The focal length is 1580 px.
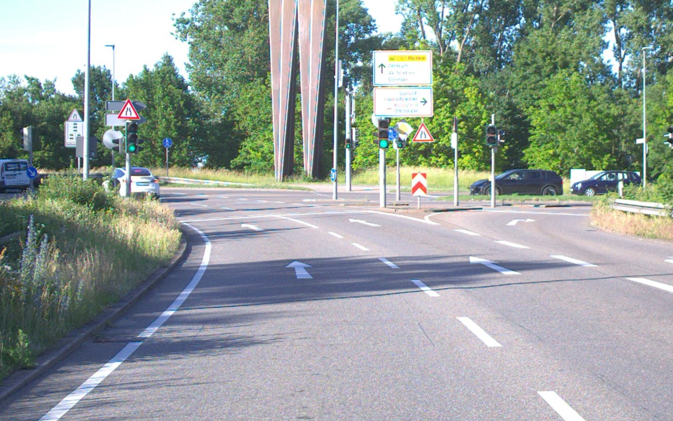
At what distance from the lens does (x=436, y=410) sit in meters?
10.2

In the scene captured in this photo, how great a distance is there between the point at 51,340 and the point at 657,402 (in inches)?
212

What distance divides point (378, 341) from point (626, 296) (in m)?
5.62

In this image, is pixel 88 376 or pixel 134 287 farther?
pixel 134 287

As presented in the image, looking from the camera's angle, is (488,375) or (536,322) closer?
(488,375)

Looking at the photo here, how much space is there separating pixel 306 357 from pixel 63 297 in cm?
318

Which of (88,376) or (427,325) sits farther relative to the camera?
(427,325)

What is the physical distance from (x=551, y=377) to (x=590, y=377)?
0.94 ft

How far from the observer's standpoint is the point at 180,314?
1756 cm

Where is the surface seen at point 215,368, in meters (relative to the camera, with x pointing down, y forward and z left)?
(1.25, 12.65, 0.97)

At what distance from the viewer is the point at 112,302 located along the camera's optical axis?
56.1 feet

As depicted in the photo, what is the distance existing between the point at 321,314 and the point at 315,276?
5959 mm

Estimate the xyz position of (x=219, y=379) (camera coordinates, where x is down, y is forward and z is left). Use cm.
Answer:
(125, 1182, 87)

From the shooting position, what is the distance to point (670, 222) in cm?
3609

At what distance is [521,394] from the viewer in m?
10.8

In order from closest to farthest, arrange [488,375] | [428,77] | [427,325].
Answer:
[488,375] → [427,325] → [428,77]

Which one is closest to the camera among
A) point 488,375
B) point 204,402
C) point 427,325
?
point 204,402

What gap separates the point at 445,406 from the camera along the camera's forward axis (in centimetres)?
1036

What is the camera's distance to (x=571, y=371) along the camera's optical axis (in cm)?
1207

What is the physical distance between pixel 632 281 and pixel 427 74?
38.0 m

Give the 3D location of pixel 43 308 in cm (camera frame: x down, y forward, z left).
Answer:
(85, 1387, 256)

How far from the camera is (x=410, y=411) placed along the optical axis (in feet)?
33.2

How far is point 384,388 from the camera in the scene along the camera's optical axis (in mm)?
11223
